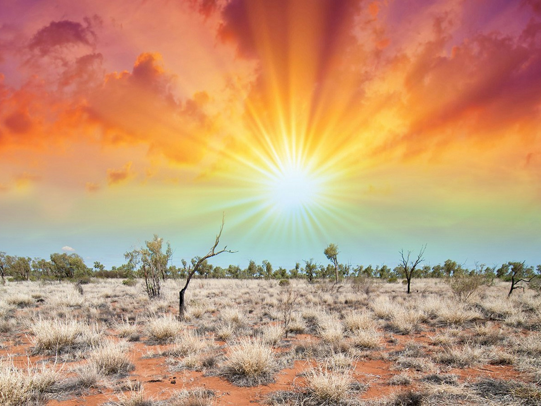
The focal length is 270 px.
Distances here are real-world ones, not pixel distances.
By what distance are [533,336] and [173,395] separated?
1193cm

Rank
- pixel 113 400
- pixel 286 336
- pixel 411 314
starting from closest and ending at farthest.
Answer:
pixel 113 400, pixel 286 336, pixel 411 314

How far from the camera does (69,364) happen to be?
7.69m

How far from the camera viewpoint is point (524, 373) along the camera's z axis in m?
6.85

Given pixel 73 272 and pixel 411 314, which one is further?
pixel 73 272

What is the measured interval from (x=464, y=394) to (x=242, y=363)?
4861mm

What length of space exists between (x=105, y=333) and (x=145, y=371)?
5.25m

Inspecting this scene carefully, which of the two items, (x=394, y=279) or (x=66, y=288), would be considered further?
(x=394, y=279)

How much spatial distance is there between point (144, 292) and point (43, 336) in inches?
660

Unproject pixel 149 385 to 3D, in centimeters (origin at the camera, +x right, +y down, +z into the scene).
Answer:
(-298, 450, 647)

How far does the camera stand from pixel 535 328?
11.9 meters

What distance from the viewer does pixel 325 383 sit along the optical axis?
574 cm

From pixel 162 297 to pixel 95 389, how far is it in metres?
15.7

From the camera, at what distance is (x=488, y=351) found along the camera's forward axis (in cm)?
847

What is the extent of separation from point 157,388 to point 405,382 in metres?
5.88

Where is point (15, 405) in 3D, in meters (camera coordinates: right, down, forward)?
(-4.98, 3.96, 4.98)

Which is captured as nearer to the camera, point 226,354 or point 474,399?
point 474,399

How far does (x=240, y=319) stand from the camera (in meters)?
13.3

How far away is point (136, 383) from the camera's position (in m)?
6.39

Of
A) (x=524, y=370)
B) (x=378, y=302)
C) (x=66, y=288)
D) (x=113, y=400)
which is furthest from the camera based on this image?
(x=66, y=288)

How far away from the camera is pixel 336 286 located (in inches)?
1204

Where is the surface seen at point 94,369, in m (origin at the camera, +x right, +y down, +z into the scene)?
(-4.44, 4.19, 6.54)

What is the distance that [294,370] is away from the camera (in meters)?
7.58
